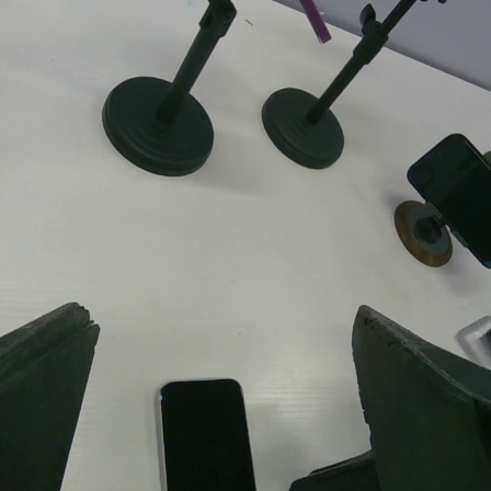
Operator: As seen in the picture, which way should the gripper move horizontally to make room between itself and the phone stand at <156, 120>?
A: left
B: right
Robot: B
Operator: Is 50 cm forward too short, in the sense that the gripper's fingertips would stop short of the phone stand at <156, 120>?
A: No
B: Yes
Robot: A
